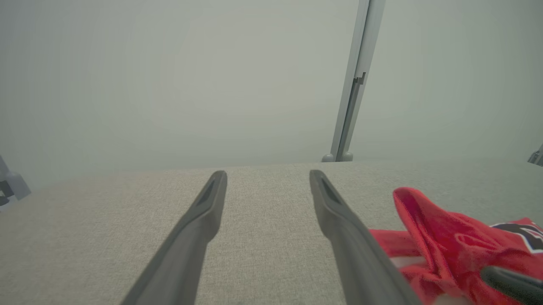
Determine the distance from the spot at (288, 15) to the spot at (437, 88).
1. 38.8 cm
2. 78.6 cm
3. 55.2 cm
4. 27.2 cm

3

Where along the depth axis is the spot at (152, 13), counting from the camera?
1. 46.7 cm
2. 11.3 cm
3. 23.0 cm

1

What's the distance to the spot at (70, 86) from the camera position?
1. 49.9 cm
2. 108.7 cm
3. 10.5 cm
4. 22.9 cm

1

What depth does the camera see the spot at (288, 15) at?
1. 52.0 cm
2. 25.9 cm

1

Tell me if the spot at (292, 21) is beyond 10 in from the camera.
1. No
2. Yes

2

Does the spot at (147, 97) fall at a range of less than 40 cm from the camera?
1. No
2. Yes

1

